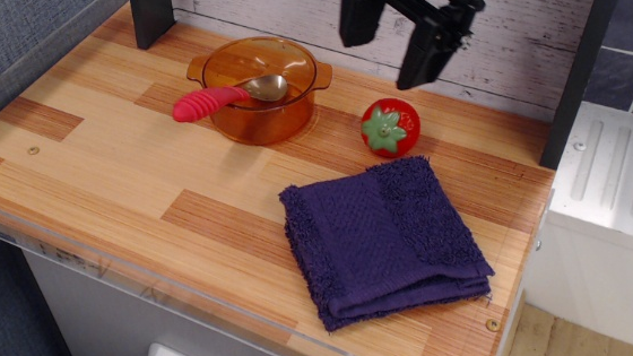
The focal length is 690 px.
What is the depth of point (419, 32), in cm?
38.1
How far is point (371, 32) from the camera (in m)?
0.45
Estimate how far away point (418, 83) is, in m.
0.41
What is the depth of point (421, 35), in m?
0.38
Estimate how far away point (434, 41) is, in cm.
37.6
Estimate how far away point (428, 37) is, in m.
0.38
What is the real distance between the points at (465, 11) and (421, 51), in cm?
3.3
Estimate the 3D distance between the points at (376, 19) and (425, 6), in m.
0.06
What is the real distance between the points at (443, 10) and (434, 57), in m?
0.04
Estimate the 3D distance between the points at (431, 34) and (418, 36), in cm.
1.0
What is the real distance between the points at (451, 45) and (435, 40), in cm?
0.9
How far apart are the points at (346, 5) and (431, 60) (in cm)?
6.5
